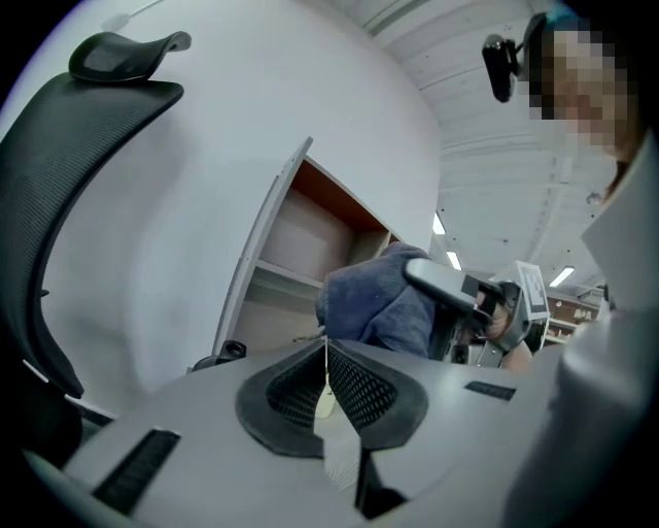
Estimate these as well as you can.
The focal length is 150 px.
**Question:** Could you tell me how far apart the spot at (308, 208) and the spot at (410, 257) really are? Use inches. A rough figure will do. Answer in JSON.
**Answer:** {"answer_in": 13}

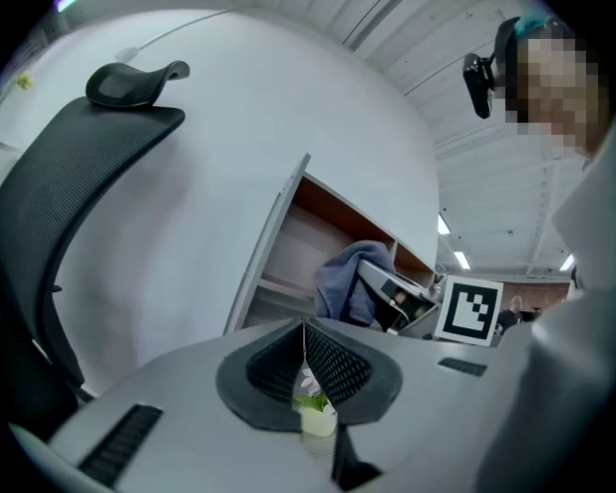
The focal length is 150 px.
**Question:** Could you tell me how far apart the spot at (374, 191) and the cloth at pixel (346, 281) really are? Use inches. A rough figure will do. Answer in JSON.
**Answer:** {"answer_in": 18}

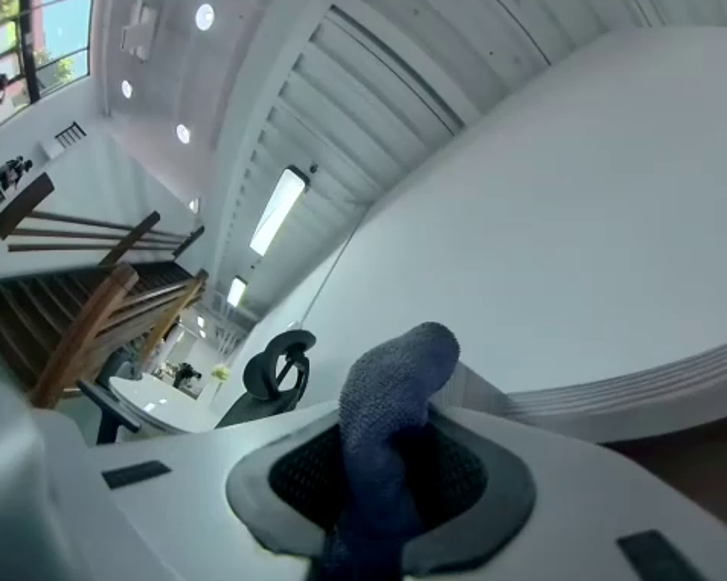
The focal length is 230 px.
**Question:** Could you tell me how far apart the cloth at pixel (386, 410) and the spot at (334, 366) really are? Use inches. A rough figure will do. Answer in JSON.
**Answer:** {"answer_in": 21}

